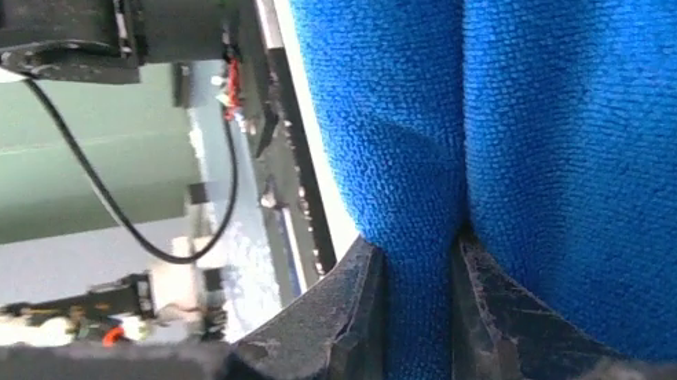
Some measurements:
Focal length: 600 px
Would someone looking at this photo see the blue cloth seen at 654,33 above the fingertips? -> yes
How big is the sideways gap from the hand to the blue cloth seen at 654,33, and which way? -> right 1.3 inches
